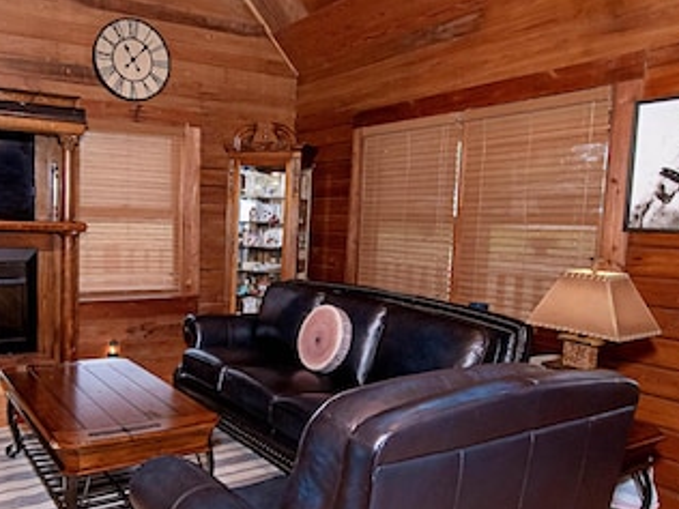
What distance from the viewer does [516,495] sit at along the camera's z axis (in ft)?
4.63

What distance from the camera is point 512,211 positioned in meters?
4.07

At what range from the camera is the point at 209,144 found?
5.23 meters

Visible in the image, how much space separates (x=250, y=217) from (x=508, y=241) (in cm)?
213

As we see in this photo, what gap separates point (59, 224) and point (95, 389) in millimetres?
1678

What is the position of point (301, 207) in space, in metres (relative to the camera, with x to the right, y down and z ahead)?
(-0.36, -0.40, 5.44)

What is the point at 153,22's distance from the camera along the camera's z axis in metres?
4.91

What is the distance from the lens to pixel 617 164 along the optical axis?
357 cm

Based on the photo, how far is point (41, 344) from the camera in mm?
4261

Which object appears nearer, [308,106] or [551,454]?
[551,454]

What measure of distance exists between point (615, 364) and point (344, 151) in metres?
2.63

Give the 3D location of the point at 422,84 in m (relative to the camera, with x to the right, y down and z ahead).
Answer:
(0.53, -1.18, 4.63)

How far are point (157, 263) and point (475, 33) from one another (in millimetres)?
2841

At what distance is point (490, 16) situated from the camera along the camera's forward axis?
13.6ft

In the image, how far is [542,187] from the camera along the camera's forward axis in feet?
12.9

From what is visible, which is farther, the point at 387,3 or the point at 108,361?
the point at 387,3

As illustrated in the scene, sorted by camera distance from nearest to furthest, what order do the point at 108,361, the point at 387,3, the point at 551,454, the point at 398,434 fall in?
the point at 398,434 → the point at 551,454 → the point at 108,361 → the point at 387,3

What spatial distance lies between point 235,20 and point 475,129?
2354mm

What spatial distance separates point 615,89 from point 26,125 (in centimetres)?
358

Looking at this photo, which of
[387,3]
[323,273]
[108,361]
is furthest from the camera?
[323,273]

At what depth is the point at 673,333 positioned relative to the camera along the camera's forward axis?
3.38 meters

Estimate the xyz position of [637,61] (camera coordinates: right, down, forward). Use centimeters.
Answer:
(144, -96, 351)

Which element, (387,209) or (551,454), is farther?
(387,209)
